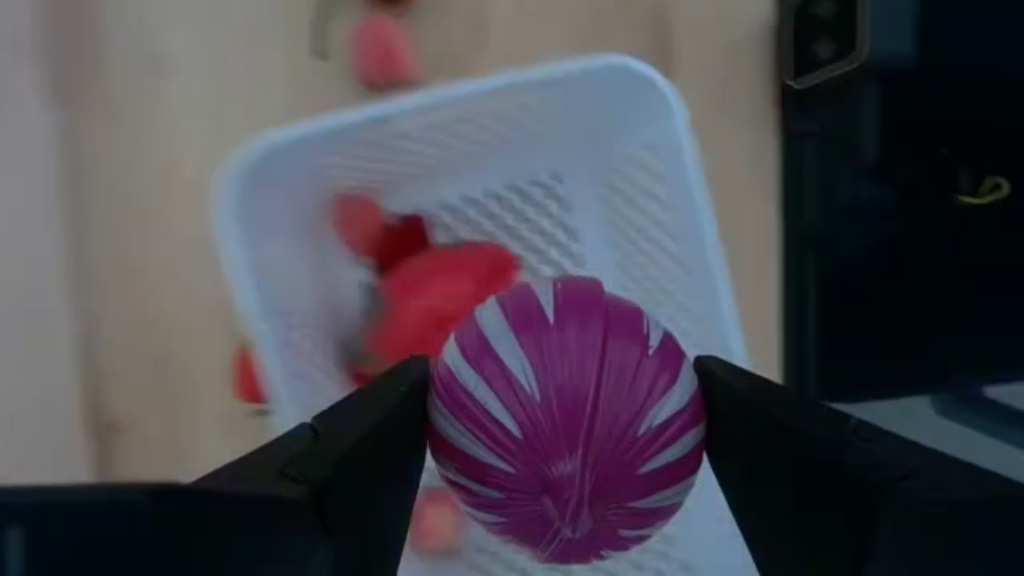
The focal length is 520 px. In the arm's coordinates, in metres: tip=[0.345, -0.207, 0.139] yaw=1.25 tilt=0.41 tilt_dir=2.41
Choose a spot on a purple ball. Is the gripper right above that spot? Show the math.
Purple ball: pixel (567, 407)
Spot straight below the gripper: (563, 383)
Error right in the picture ≈ -0.005 m
Error up in the picture ≈ -0.001 m
Picture right, in the arm's axes = (cos(yaw), sin(yaw)) = (cos(1.25), sin(1.25)) = (0.315, 0.949)
Picture up, in the arm's axes = (-sin(yaw), cos(yaw)) = (-0.949, 0.315)
Move = error right × picture right + error up × picture up = -0.005 × (0.315, 0.949) + (-0.001) × (-0.949, 0.315) = (-0.001, -0.005) m
New position = tip + move = (0.345, -0.207) + (-0.001, -0.005) = (0.344, -0.212) m
Length of the move = √((-0.001)² + (-0.005)²) = 0.005 m
Lined up (within 0.02 m)? 0.005 < 0.02, so yes
